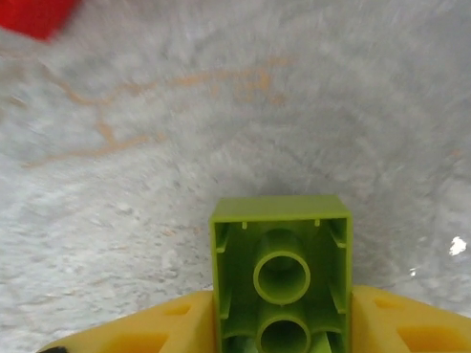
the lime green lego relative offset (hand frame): left 0.001m, then up 0.017m, then forward 0.002m
